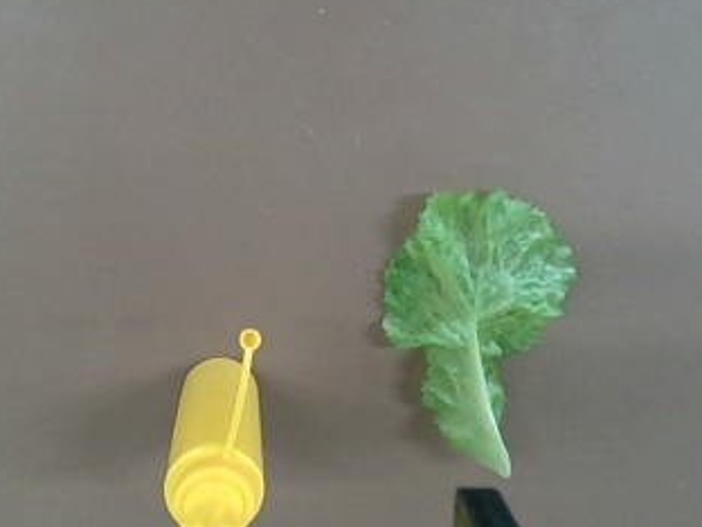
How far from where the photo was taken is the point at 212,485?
1.338ft

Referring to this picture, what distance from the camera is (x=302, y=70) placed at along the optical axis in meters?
0.523

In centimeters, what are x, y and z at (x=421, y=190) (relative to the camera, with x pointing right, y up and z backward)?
(4.3, 4.6, -54.8)

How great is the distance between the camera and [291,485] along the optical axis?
57.6 cm

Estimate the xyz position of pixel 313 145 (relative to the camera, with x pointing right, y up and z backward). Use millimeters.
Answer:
(-23, 73, -533)

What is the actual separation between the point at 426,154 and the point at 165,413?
23.2cm

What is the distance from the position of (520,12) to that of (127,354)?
0.323 metres

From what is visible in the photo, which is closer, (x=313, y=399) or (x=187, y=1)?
(x=187, y=1)

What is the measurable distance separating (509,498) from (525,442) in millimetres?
40

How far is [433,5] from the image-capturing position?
1.723 feet

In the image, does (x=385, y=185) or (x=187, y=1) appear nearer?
(x=187, y=1)

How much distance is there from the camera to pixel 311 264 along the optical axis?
0.548 meters

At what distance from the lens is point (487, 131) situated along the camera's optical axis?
0.546 meters

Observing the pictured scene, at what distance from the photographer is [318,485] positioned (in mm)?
578

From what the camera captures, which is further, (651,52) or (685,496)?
(685,496)

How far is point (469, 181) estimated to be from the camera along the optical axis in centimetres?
55.1

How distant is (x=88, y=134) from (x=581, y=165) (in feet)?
1.005

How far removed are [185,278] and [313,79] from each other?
0.478 ft

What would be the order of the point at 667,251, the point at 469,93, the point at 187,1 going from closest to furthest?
the point at 187,1
the point at 469,93
the point at 667,251

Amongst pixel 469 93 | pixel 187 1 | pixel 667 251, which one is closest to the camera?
pixel 187 1

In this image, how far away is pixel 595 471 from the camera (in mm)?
602

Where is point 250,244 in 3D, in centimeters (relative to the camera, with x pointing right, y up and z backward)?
(-6.3, 1.3, -54.0)

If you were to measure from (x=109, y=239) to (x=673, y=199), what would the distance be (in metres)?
0.356
